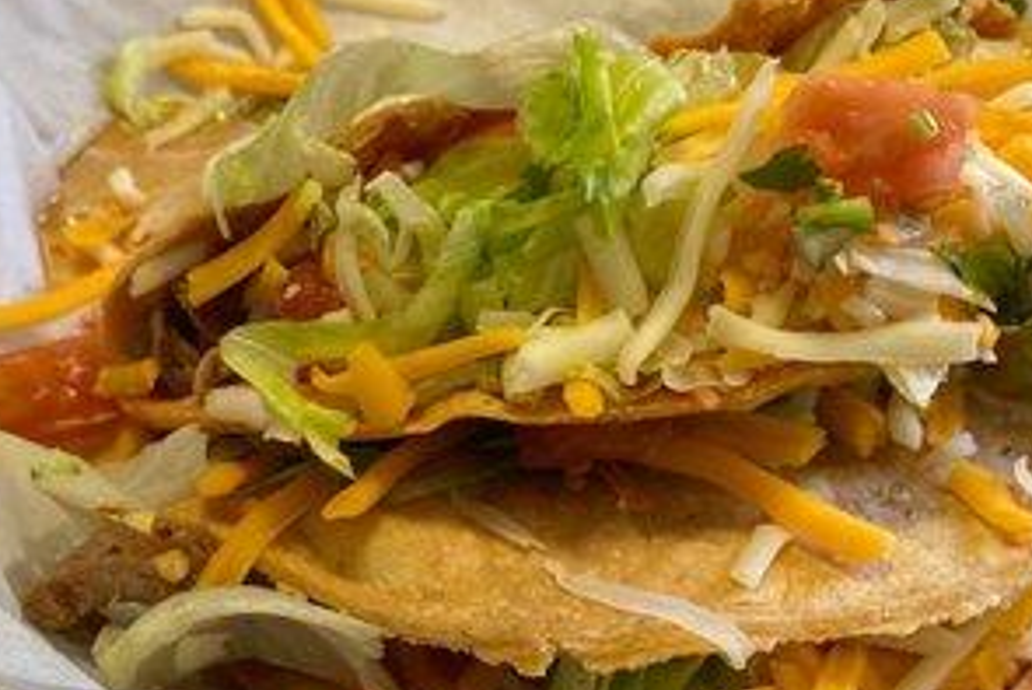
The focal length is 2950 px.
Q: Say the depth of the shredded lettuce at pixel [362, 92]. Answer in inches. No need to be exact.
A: It's roughly 17 in from the lens.
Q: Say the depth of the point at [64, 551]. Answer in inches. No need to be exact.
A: It's roughly 17 in from the lens.
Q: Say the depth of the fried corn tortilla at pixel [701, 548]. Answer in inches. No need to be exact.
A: It's roughly 16 in from the lens.
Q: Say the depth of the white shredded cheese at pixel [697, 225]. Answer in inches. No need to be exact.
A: It's roughly 16 in from the lens.
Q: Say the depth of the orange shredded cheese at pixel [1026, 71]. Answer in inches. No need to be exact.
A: It's roughly 17 in from the lens.
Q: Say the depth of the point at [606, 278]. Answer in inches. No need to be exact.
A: It's roughly 16 in from the lens.
